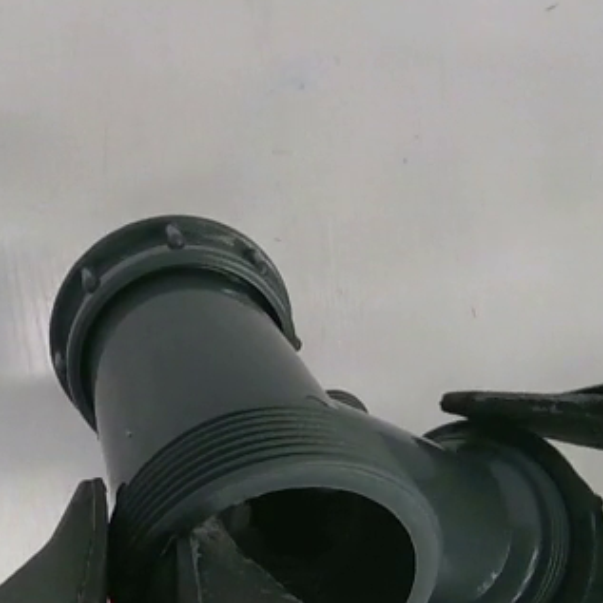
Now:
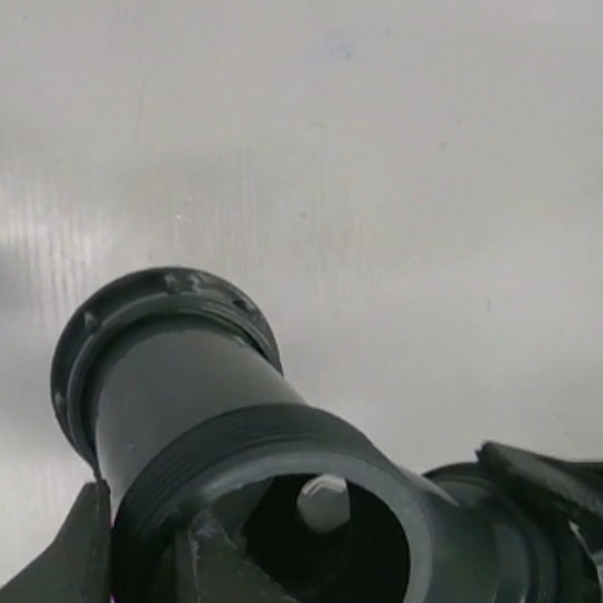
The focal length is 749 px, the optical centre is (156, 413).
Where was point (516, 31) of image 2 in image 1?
[460, 48]
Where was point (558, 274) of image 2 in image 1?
[537, 275]
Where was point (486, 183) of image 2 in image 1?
[452, 193]
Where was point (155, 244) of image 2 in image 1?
hidden
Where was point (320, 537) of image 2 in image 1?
[318, 511]
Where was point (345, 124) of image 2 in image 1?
[307, 149]
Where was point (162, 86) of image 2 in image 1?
[125, 128]
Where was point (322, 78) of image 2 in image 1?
[279, 108]
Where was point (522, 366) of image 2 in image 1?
[515, 368]
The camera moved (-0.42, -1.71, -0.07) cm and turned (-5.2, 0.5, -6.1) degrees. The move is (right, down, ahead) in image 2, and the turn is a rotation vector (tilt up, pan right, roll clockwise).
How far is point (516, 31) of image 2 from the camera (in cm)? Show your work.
Match in image 1: (460, 48)
Lens distortion: small
Without the rotation = (460, 48) rotated by (5.2, -0.5, 6.1) degrees = (509, -2)
Disparity in y = -2 - 31 = -33 px
Pixels from centre = -2 - 413 = -415 px
Depth = (focal length * move down - pixels from centre * move ahead) / disparity = (749 * (-1.71) - (-415) * (-0.07)) / (-33) = (-1280.79 - 29.05) / (-33) = -1309.84 / (-33) = 39.7 cm
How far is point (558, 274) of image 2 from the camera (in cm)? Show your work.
Match in image 1: (537, 275)
Lens distortion: small
Without the rotation = (537, 275) rotated by (5.2, -0.5, 6.1) degrees = (552, 246)
Disparity in y = 246 - 274 = -28 px
Pixels from centre = 246 - 413 = -167 px
Depth = (focal length * move down - pixels from centre * move ahead) / disparity = (749 * (-1.71) - (-167) * (-0.07)) / (-28) = (-1280.79 - 11.69) / (-28) = -1292.48 / (-28) = 46.2 cm
